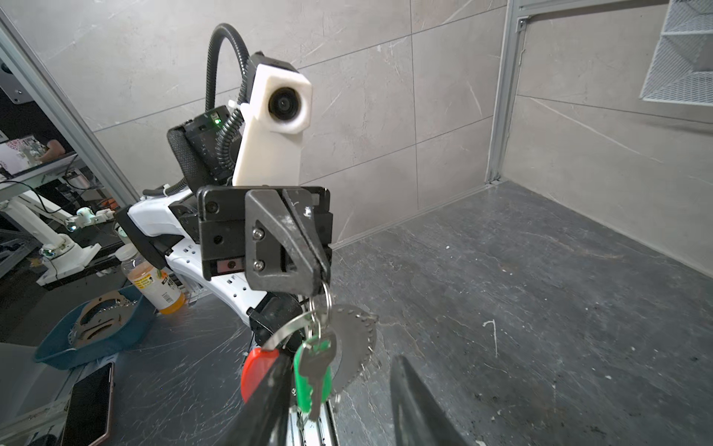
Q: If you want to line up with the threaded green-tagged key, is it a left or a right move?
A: left
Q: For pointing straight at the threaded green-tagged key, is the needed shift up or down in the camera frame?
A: down
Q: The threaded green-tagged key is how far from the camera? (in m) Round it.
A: 0.11
